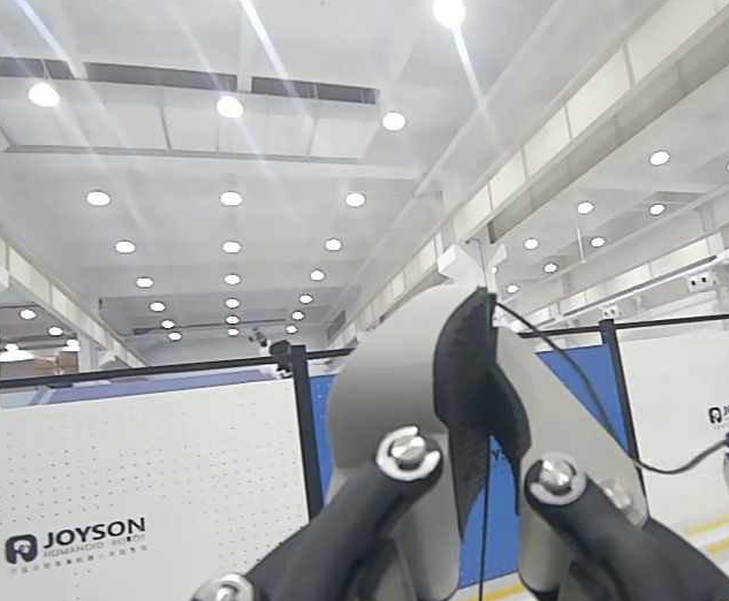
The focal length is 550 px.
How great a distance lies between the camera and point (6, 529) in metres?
1.849

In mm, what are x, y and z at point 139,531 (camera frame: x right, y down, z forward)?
(-720, 745, 1881)

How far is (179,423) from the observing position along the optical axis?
1.968m

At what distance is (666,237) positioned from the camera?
6813mm

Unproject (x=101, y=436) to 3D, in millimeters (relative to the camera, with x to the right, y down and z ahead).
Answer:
(-842, 444, 1928)

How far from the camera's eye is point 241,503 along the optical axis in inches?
76.84

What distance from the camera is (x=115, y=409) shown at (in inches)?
76.71

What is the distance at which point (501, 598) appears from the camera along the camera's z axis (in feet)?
7.023

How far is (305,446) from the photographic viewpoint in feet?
6.708

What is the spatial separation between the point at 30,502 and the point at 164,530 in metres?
0.406

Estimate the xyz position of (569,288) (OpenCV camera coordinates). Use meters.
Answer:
(2.950, -0.189, 7.668)

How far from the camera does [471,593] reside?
2.141 metres

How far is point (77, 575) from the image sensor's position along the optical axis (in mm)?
1843
